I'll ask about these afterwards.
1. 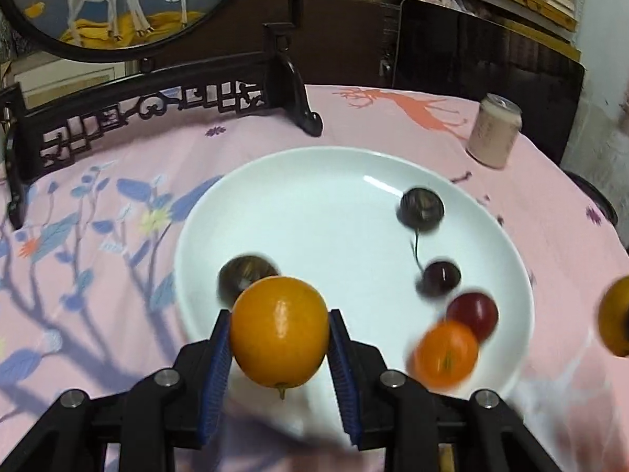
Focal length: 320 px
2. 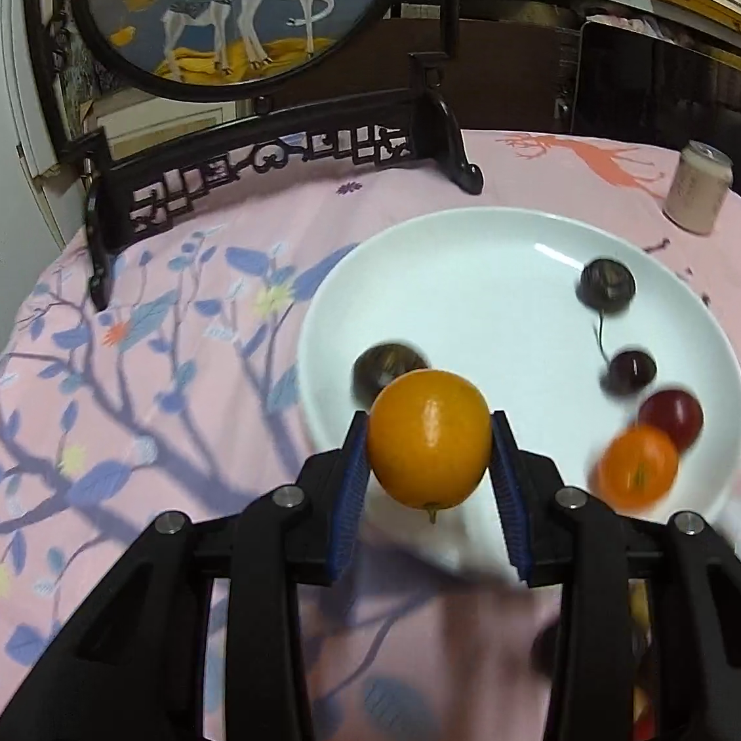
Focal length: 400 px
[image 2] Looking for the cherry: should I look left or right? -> right
